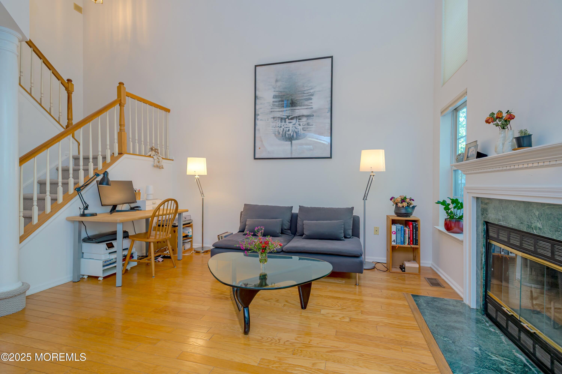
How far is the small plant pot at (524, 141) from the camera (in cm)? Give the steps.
Edge pixels: (515, 140), (531, 140)
Real size: about 10.4 cm
Apparent size = 531 - 515 = 16 px
Focal length: about 270 px
Depth = focal length * real size / apparent size = 270 * 10.4 / 16 = 175.5 cm
